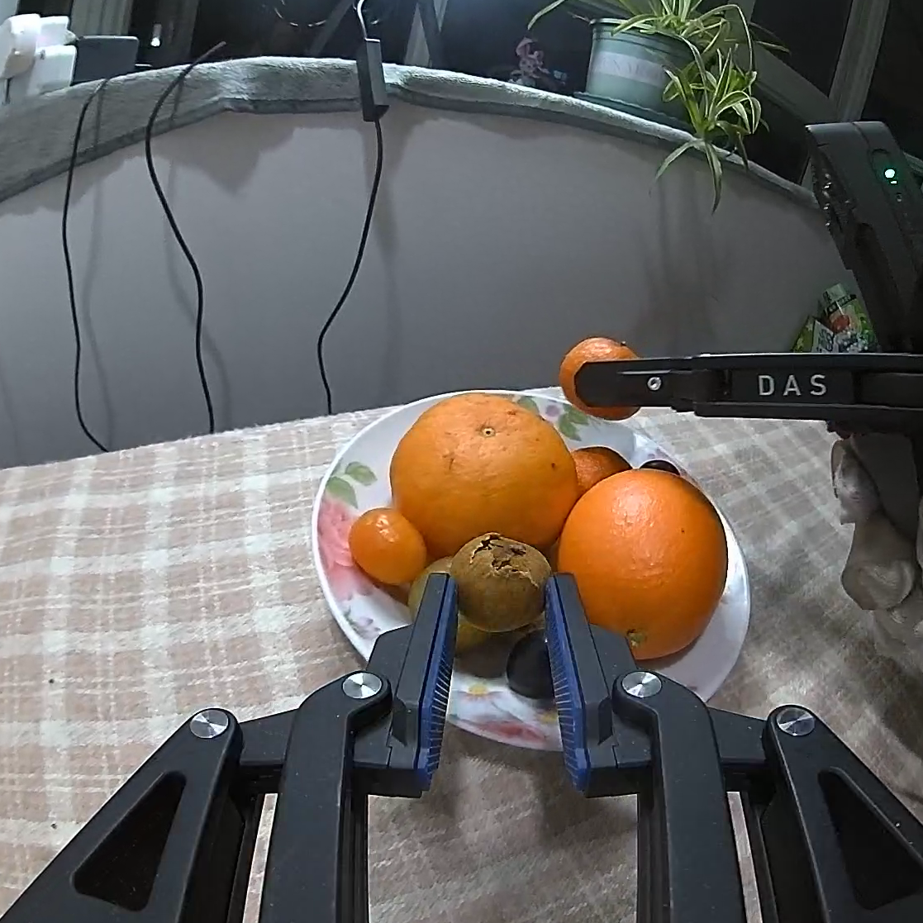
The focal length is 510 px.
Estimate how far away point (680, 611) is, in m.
0.150
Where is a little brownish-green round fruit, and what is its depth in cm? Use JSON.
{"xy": [500, 574], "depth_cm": 12.1}
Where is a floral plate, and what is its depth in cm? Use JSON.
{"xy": [481, 705], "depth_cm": 14.1}
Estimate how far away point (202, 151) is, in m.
0.272
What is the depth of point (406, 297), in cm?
43.8
